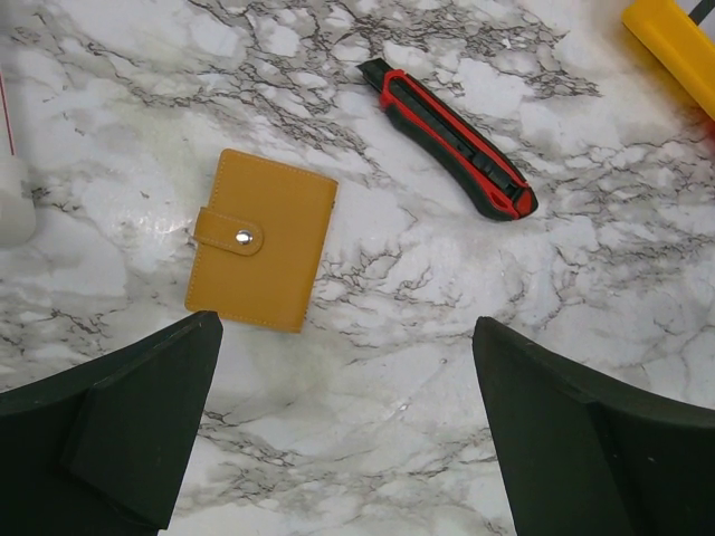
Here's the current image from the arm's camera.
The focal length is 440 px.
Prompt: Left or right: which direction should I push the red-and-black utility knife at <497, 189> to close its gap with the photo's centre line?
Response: left

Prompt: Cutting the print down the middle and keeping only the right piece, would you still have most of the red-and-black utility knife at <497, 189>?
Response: yes

